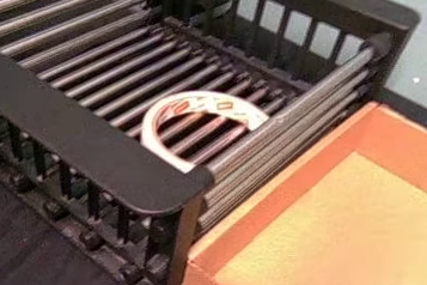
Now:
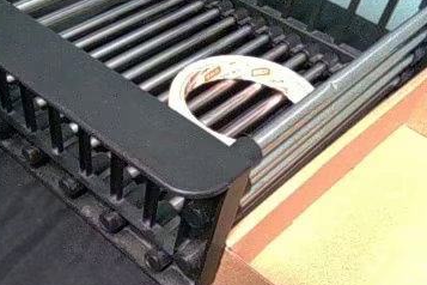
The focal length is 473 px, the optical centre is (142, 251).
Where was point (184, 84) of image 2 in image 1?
[156, 117]
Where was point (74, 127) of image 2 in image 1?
[55, 157]
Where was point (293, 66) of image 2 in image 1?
[255, 100]
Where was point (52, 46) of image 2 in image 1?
[35, 88]
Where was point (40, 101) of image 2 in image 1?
[25, 134]
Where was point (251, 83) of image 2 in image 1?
[217, 115]
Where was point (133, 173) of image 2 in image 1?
[108, 197]
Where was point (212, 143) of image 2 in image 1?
[170, 171]
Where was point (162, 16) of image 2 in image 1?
[137, 55]
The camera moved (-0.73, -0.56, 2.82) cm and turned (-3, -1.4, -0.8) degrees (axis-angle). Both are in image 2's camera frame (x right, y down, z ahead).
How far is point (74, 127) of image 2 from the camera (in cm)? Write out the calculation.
In image 1: (55, 157)
Lens distortion: small
Corrected for the turn = (55, 157) rotated by (3, 1.4, 0.8) degrees = (67, 130)
Disparity in x = 67 - 74 = -7 px, too small to triangulate
Estimated depth ≈ 27.1 cm
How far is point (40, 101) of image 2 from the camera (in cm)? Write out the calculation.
In image 1: (25, 134)
Lens distortion: small
Corrected for the turn = (25, 134) rotated by (3, 1.4, 0.8) degrees = (37, 107)
Disparity in y = 107 - 101 = 6 px, too small to triangulate
Estimated depth ≈ 27.8 cm
